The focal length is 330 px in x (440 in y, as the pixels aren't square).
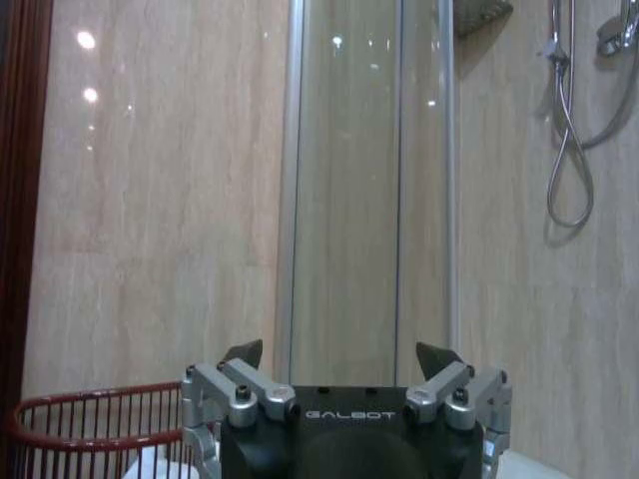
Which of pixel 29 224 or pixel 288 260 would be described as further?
pixel 288 260

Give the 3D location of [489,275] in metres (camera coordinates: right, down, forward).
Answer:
(0.665, 0.102, 1.313)

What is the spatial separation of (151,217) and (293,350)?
41.6cm

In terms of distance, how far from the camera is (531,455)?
44.50 inches

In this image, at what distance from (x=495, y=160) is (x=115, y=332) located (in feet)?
4.57

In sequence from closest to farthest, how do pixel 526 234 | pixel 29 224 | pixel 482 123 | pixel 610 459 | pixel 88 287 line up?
pixel 29 224 → pixel 88 287 → pixel 610 459 → pixel 526 234 → pixel 482 123

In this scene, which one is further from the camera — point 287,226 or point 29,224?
point 287,226

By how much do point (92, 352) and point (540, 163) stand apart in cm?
145.5

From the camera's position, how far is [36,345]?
60.3 cm

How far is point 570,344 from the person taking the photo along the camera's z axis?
1086 millimetres

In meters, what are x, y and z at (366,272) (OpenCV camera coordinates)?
(0.086, 0.047, 0.667)

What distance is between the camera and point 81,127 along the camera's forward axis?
658mm

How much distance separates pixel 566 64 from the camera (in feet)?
3.85

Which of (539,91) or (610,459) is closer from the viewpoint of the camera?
(610,459)

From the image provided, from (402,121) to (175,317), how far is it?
0.59 meters

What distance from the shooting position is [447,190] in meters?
0.58

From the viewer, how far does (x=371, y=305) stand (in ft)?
2.13

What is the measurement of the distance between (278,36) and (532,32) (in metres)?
1.05

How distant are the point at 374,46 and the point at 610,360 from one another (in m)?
1.02

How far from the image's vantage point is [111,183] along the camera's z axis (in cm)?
68.3

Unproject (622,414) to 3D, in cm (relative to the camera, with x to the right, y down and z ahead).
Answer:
(88.6, 38.6, 97.2)

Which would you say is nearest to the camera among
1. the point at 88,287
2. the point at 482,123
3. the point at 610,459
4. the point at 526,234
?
the point at 88,287

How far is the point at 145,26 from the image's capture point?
0.73m
